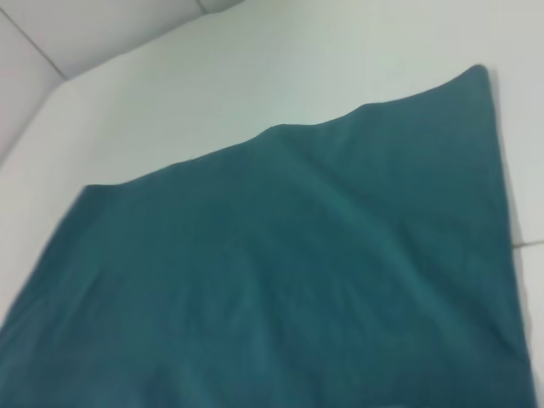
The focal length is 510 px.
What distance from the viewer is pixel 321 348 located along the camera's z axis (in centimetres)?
34.1

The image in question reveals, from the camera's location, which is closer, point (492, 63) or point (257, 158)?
point (492, 63)

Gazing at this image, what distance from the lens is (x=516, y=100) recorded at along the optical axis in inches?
15.82

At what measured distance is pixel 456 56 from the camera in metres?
0.475

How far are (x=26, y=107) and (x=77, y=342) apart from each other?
0.666 meters

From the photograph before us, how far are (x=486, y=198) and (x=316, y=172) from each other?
15.6cm

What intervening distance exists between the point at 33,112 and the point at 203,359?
79.1 cm

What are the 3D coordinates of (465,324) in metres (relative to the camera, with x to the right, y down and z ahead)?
(0.110, 0.069, 0.303)

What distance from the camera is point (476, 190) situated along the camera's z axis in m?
0.365

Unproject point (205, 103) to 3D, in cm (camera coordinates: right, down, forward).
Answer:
(-9.5, -13.5, 67.9)

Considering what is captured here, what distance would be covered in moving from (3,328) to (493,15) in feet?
1.923

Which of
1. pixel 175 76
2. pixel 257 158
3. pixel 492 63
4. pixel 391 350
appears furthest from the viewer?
pixel 175 76

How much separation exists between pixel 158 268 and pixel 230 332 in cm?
13.1

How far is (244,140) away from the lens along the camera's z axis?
56.7 centimetres

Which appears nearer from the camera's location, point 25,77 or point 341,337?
point 341,337

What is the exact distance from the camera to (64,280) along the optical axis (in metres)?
0.558

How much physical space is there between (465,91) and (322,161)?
13.4cm

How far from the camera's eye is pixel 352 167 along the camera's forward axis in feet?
1.467

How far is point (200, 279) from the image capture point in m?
0.450

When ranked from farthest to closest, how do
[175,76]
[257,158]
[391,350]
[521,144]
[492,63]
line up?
[175,76]
[257,158]
[492,63]
[521,144]
[391,350]

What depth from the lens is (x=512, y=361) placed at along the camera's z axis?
275mm

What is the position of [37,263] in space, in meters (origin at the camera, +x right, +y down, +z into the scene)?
(-0.279, 0.068, 0.606)

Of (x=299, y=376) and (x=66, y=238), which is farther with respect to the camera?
(x=66, y=238)
